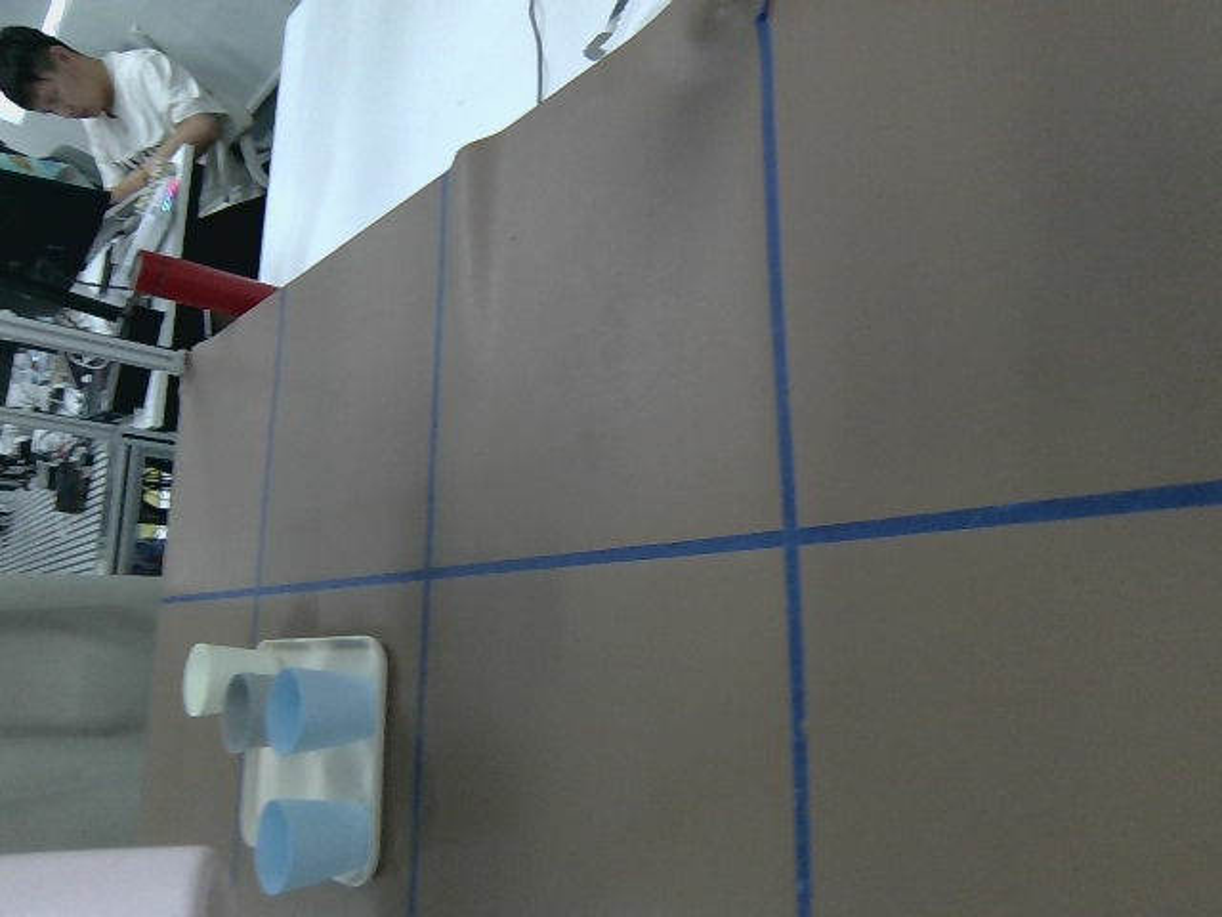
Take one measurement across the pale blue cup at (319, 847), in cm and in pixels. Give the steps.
True size ≈ 9.9 cm
Edge pixels: (256, 847), (369, 847)
Size in pixels = 369 − 256 = 113 px
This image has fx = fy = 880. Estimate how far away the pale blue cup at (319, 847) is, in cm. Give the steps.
Distance = focal length × true size ÷ size in pixels = 880 × 9.9 ÷ 113 = 77.1 cm
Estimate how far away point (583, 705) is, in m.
0.610
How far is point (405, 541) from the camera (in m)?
0.828
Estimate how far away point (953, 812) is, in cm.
41.0
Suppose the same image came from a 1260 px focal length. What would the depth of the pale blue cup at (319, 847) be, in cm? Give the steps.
Distance = focal length × true size ÷ size in pixels = 1260 × 9.9 ÷ 113 = 110.4 cm
